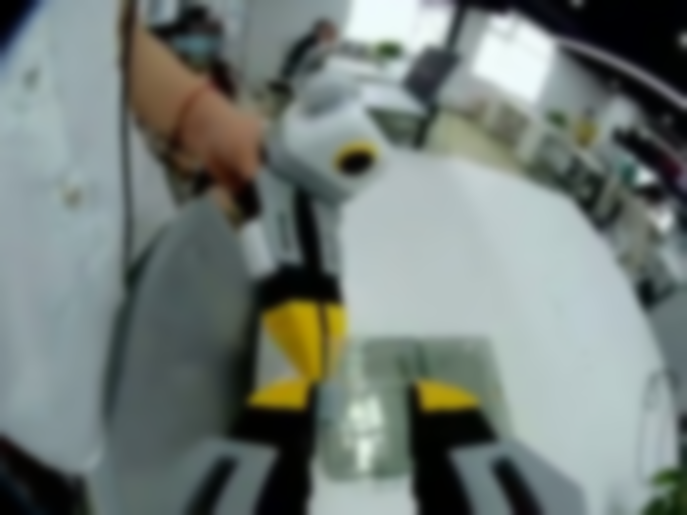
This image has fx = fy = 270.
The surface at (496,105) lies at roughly 3433 millimetres from the camera.
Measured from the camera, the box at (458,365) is 301 millimetres away.
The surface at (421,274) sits 433 millimetres from the camera.
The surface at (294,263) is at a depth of 150 millimetres.
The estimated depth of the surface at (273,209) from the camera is 149 millimetres.
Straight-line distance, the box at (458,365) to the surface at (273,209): 296 millimetres.
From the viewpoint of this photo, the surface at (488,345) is 318 millimetres away.
